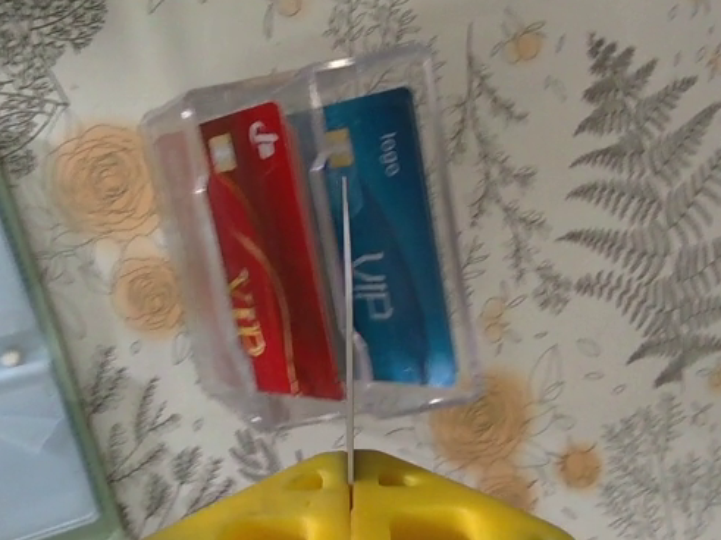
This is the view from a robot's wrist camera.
### Is the blue card located at (x=388, y=254) nearer to the camera than the spot at (x=705, y=351), or the other way round? Reply in plain English.
I'd say the blue card located at (x=388, y=254).

### The spot at (x=658, y=286) farther than the red card located at (x=267, y=261) by? Reply in plain English.
The spot at (x=658, y=286) is 8.2 cm farther back.

### Of the spot at (x=433, y=404) and the spot at (x=129, y=411), which one is farther from the camera? Reply in plain English.
The farther one is the spot at (x=129, y=411).

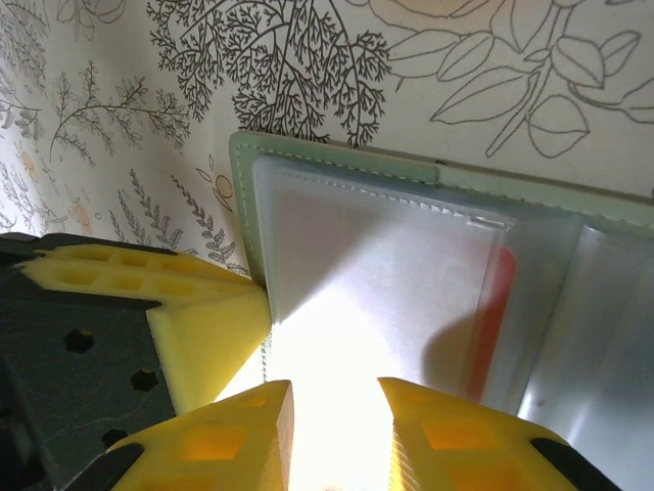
### Is the spot at (x=167, y=223) nearer to the camera than the spot at (x=233, y=78), or the other way round? Reply in plain English.
I'd say the spot at (x=233, y=78).

### The spot at (x=143, y=150) farther than the spot at (x=169, y=400) by? Reply in plain English.
The spot at (x=143, y=150) is 4.6 cm farther back.

### Of the red card located at (x=493, y=325) and the spot at (x=117, y=30), which one is farther from the camera? Reply in plain English.
The farther one is the spot at (x=117, y=30).

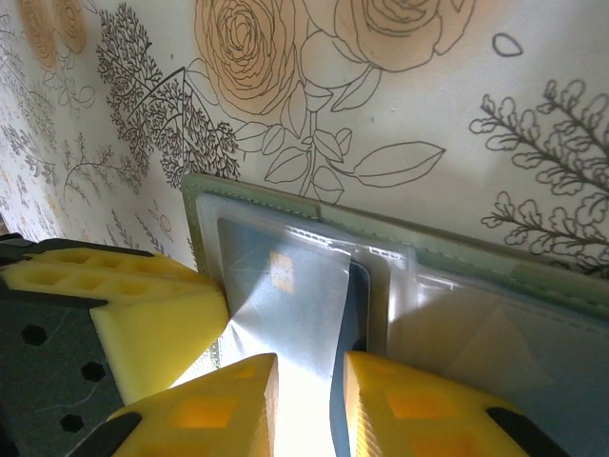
### Is the spot at (x=75, y=314) nearer to the camera than the spot at (x=232, y=342), or the other way round? Reply in plain English.
I'd say the spot at (x=75, y=314).

### The blue-grey card located at (x=286, y=296) farther than the spot at (x=476, y=150) by? Reply in plain English.
The blue-grey card located at (x=286, y=296) is 4.0 cm farther back.

### Of the spot at (x=1, y=280) and the spot at (x=334, y=73), which one is farther from the camera? Reply in plain English.
The farther one is the spot at (x=1, y=280).

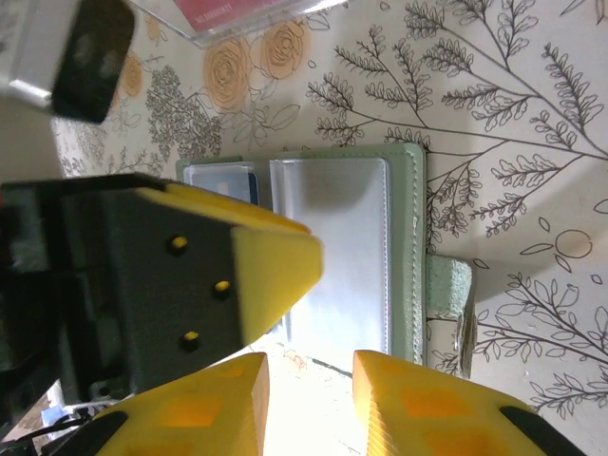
### Is the blue card located at (x=242, y=184) nearer to the camera than the spot at (x=428, y=118), or the other way round? Reply in plain English.
I'd say the spot at (x=428, y=118).

### Of the spot at (x=257, y=139) and the spot at (x=460, y=322), which one is farther from the camera? Reply in plain English.
The farther one is the spot at (x=257, y=139).

